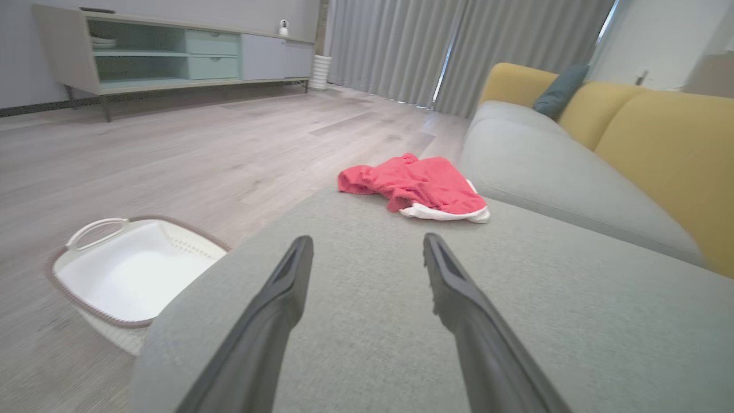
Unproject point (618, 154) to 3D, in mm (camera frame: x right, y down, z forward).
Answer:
(1092, -281, 1173)

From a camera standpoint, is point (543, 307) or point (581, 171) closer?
point (543, 307)

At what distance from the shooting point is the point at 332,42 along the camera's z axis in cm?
373.6

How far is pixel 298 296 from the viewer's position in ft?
0.271

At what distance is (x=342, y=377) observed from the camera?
0.198 meters

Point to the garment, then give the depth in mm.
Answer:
(421, 183), 401 mm

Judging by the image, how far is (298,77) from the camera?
2.789 meters

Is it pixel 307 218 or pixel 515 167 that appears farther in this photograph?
pixel 515 167

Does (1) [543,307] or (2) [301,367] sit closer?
(2) [301,367]

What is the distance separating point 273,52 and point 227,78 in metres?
0.525

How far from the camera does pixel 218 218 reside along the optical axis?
91.6 centimetres

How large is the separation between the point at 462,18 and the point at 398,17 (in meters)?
0.750

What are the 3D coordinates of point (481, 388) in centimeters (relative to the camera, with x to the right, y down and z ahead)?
(2.5, 3.7, 6.0)

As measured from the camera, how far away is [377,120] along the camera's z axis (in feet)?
8.246

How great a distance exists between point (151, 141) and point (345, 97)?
2.271 meters

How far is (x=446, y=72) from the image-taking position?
3423 millimetres

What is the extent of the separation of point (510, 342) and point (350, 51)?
14.106ft

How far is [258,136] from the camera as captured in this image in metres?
1.625

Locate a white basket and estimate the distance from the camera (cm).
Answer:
(188, 253), 62.8 cm

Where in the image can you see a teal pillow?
(559, 89)
